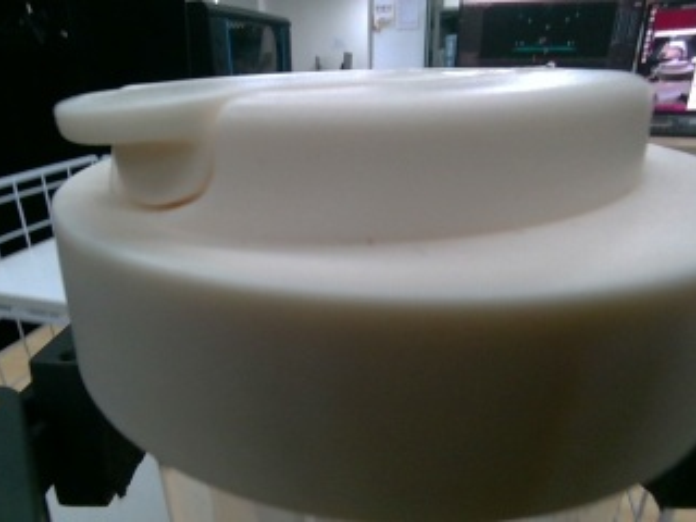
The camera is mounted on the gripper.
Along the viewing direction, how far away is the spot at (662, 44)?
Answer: 166.0 centimeters.
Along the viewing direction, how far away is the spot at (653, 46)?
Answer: 167.0 centimeters.
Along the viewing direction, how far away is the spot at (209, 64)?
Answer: 143.3 centimeters.
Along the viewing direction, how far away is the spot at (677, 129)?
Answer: 162.7 centimeters.
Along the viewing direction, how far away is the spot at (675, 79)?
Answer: 167.5 centimeters.
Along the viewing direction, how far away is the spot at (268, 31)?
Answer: 180.0 centimeters.
